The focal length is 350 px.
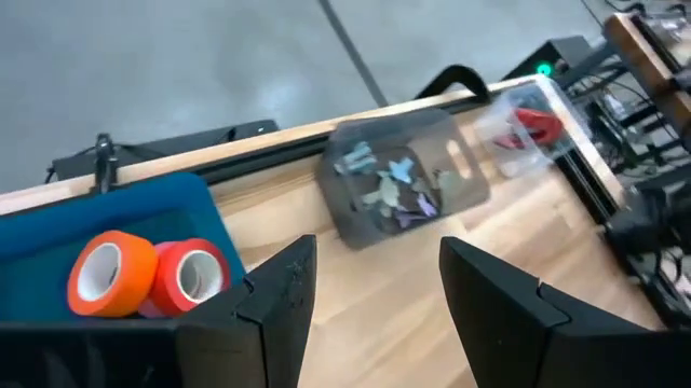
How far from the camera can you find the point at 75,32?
1.279m

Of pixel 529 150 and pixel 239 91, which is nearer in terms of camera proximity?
pixel 529 150

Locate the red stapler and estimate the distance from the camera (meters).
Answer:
(536, 123), 0.605 meters

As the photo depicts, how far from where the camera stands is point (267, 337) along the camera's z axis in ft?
0.196

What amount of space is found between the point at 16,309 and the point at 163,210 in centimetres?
12.8

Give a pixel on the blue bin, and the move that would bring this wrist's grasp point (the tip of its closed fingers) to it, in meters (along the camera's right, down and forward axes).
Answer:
(65,216), offset (-0.228, -0.004, 0.156)

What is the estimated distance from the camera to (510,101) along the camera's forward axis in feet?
1.905

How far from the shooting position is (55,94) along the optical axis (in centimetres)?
116.4

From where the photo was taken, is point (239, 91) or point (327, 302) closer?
point (327, 302)

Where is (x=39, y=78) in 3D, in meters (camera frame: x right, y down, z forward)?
(-1.036, -0.399, 1.162)

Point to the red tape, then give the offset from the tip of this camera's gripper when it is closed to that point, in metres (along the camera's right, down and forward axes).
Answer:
(193,274), offset (-0.138, 0.045, 0.179)

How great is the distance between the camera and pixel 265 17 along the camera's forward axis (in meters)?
1.730

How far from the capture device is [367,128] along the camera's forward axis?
0.438 metres

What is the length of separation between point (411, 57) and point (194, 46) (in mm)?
1253

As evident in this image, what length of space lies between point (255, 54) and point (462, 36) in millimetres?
1633

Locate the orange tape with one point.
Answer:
(106, 274)

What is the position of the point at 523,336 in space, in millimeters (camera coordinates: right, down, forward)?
(33, 26, 65)

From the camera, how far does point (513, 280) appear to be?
0.075 meters

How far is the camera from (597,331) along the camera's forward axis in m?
0.056

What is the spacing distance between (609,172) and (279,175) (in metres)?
0.765

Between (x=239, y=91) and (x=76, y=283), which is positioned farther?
(x=239, y=91)
